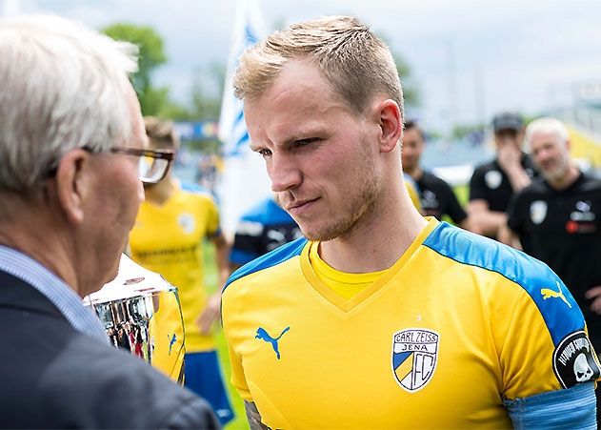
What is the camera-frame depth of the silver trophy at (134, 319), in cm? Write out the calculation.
Opposite edges: (83, 299), (184, 359)
True span across the line of sight ≈ 27.5 cm
Span in pixels = sqrt((184 - 83)^2 + (359 - 299)^2) = 117 px
Focal length ≈ 820 px
Depth = focal length * true span / span in pixels = 820 * 27.5 / 117 = 192.7 cm
